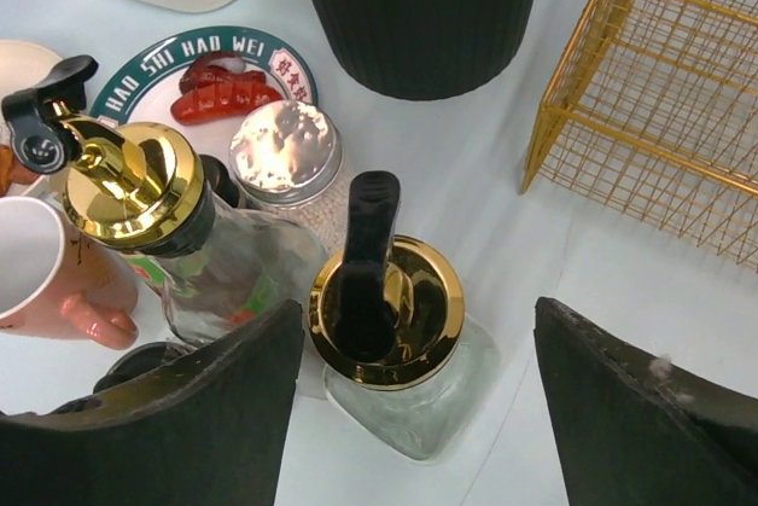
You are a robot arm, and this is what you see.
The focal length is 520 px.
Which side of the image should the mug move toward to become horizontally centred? Right.
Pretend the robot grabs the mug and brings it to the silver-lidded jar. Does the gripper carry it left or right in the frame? Right.
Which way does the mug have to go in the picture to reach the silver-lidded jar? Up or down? Up.
